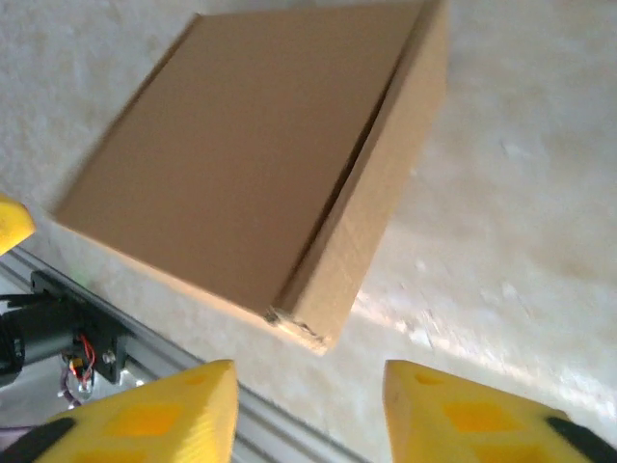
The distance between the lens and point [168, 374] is 366 millimeters.
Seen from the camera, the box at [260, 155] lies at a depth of 154 millimeters.
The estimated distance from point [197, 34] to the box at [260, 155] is 112 millimeters.
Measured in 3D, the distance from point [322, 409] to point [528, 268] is 169 millimeters.
